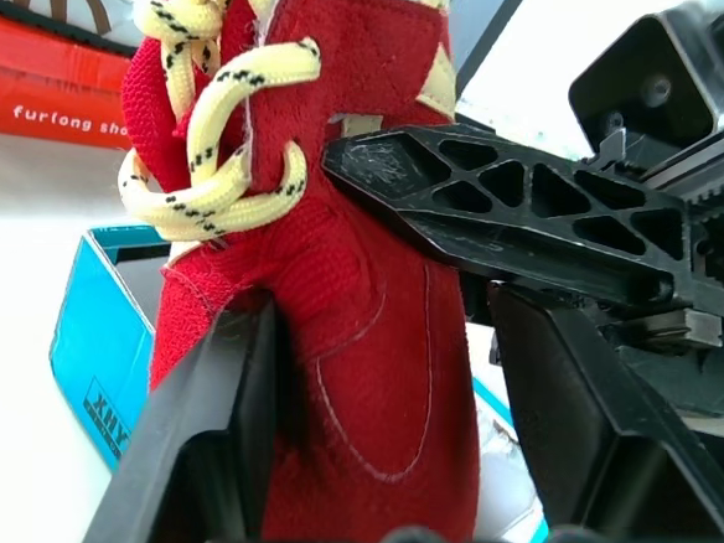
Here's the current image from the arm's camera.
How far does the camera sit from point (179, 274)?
Around 9.3 centimeters.

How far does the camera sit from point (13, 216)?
Around 26.2 centimeters.

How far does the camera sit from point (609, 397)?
Around 6.4 centimeters.

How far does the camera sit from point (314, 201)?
Around 8.6 centimeters.

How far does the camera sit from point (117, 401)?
Around 17.8 centimeters.

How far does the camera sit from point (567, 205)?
Around 9.9 centimeters.

